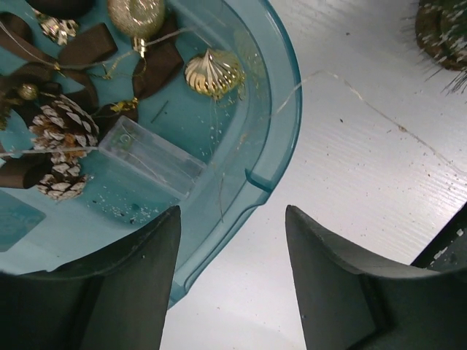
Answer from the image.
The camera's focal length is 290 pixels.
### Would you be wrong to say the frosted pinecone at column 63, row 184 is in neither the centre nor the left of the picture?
yes

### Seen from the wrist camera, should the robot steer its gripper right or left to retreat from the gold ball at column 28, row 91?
right

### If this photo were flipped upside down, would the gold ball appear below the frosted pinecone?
yes

